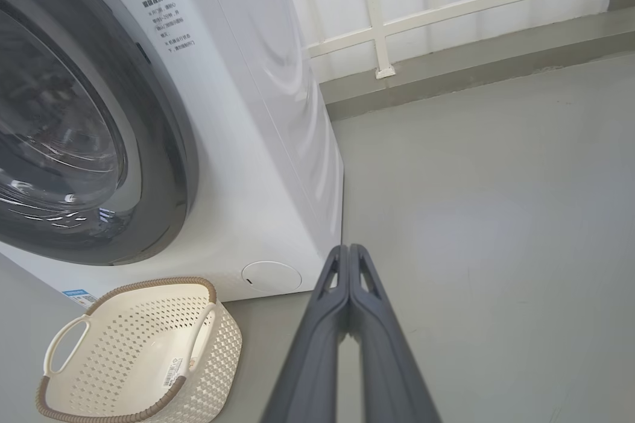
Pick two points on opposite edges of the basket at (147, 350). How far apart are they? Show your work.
Actual size: about 31.7 cm
Endpoints: (47, 350), (240, 350)
Apparent size = 240 - 47 = 193 px
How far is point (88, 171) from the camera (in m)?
0.408
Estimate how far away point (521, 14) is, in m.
1.050
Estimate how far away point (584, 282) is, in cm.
44.5
